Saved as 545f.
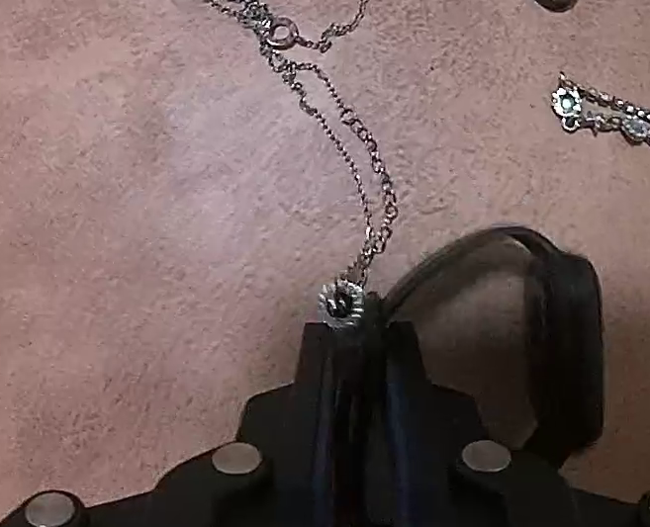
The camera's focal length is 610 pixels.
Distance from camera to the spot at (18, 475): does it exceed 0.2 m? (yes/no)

no

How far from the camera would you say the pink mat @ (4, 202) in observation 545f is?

0.14 m

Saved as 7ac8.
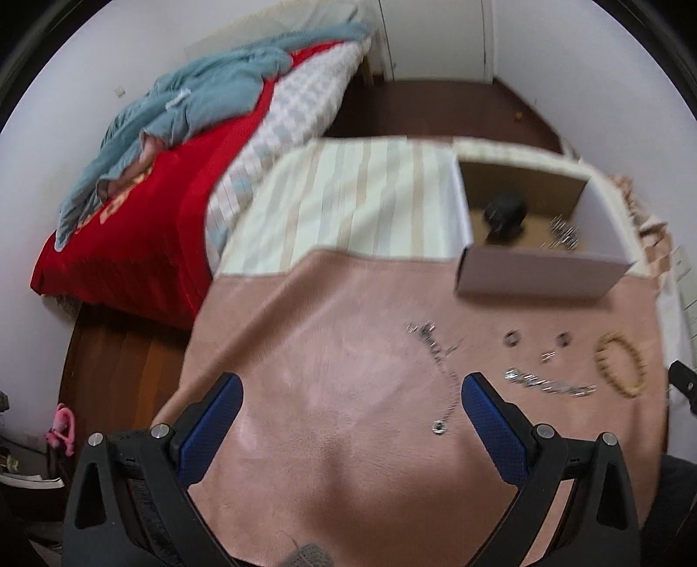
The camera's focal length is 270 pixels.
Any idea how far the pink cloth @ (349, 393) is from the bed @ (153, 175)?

0.58 m

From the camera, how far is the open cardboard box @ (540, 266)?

0.17 m

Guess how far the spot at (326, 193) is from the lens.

0.33 m

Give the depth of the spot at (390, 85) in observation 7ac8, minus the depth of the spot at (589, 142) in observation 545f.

1.45 m

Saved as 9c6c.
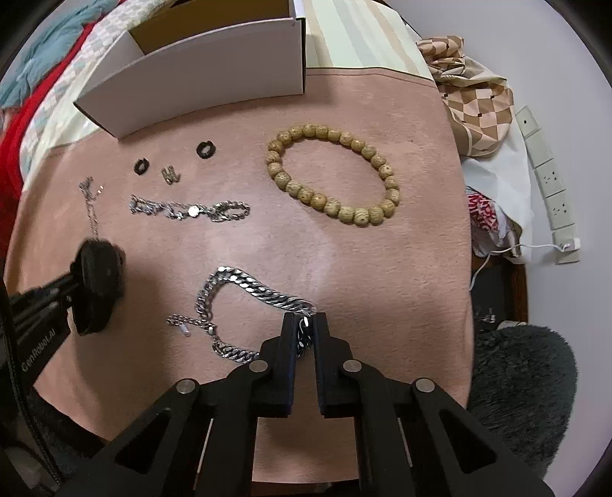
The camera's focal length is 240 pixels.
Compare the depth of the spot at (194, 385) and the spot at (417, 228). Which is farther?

the spot at (417, 228)

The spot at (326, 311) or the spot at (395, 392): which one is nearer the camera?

the spot at (395, 392)

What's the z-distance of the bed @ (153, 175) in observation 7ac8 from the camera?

0.42 m

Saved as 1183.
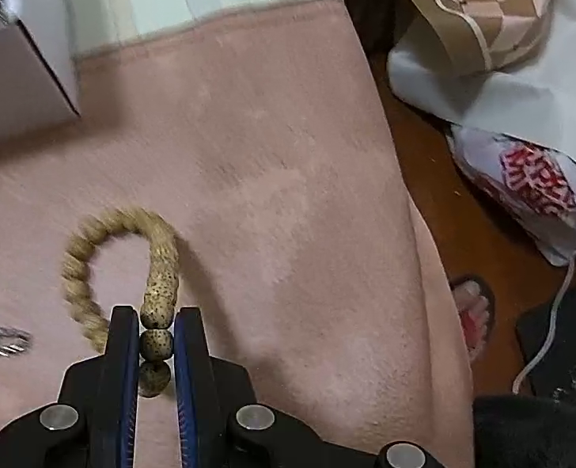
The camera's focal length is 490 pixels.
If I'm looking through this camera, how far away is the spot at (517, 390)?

0.58 m

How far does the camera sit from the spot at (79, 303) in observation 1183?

0.17 m

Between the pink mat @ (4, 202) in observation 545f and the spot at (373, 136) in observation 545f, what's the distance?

0.09 m

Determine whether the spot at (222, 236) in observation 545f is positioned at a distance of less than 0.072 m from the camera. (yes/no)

no

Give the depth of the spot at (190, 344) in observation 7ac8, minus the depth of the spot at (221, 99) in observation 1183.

0.06 m

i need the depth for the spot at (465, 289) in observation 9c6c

0.13 m

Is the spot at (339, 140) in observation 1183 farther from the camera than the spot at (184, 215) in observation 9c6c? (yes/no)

yes

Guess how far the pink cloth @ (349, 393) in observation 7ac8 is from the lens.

0.21 m

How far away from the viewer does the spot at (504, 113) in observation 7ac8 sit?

1.17 m

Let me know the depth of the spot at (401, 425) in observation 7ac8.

0.19 m

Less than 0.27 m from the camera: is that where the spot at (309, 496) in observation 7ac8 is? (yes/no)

yes

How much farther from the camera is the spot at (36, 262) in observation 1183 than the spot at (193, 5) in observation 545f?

0.04 m

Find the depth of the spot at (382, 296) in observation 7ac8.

0.25 m

